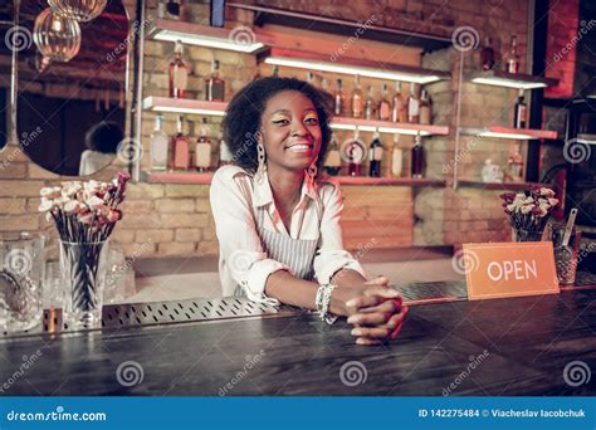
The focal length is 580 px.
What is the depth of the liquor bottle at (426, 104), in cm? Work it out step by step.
Endpoints: (425, 88), (424, 124)
Physical size ~ 23.5 cm
Apparent size = sqrt((425 - 424)**2 + (124 - 88)**2) = 36 px
Depth = focal length * physical size / apparent size = 580 * 23.5 / 36 = 378.6 cm
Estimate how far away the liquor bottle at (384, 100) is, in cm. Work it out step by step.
Endpoints: (384, 83), (384, 120)
Physical size ~ 23.1 cm
Apparent size = 120 - 83 = 37 px
Depth = focal length * physical size / apparent size = 580 * 23.1 / 37 = 362.1 cm
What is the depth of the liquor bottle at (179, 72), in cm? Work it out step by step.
Endpoints: (178, 40), (178, 98)
Physical size ~ 29.5 cm
Apparent size = 98 - 40 = 58 px
Depth = focal length * physical size / apparent size = 580 * 29.5 / 58 = 295.0 cm
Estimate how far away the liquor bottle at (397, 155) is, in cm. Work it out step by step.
Endpoints: (397, 133), (396, 177)
Physical size ~ 28.1 cm
Apparent size = sqrt((397 - 396)**2 + (177 - 133)**2) = 44 px
Depth = focal length * physical size / apparent size = 580 * 28.1 / 44 = 370.4 cm
